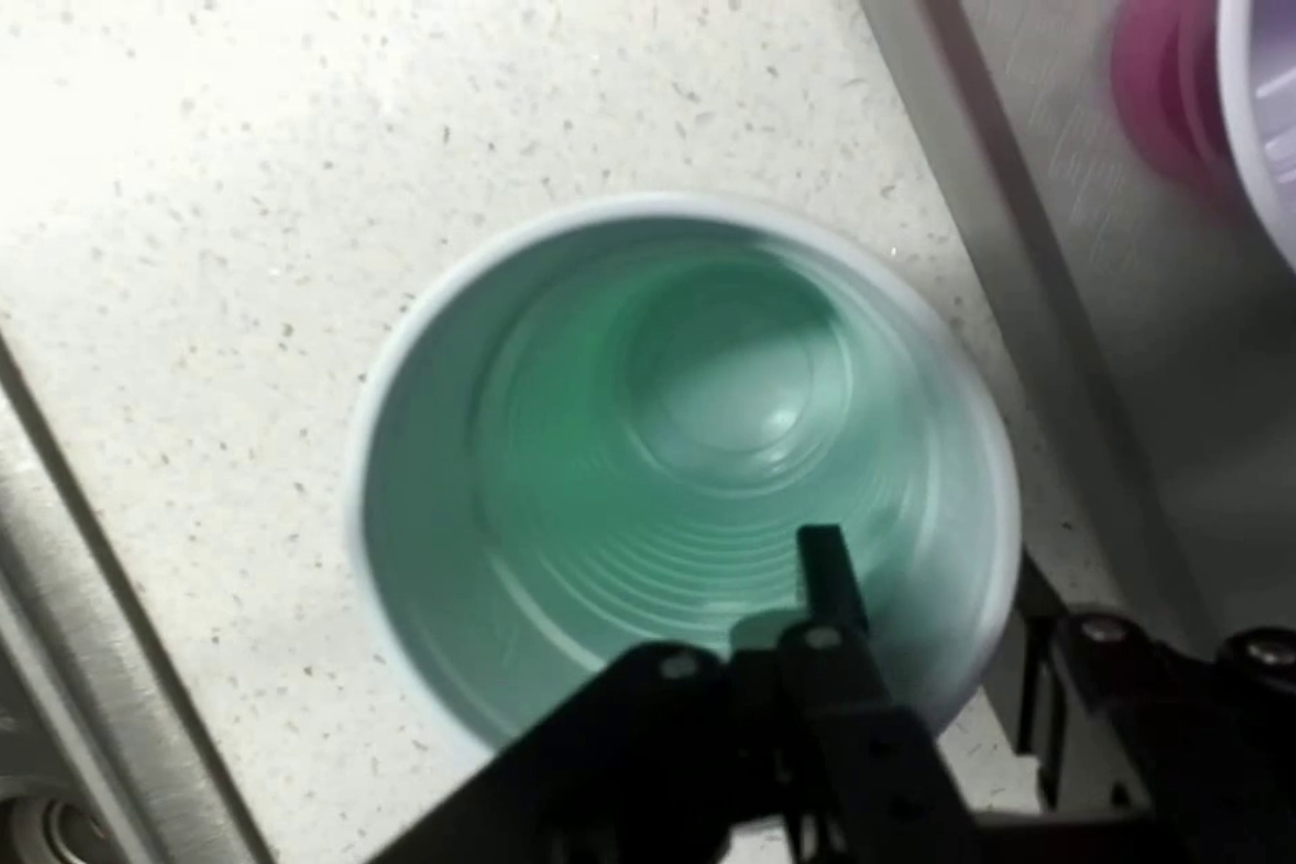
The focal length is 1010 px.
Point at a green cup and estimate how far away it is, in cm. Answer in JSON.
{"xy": [670, 382], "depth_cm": 22.7}
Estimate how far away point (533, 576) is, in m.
0.18
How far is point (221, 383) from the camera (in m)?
0.26
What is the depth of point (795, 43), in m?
0.22
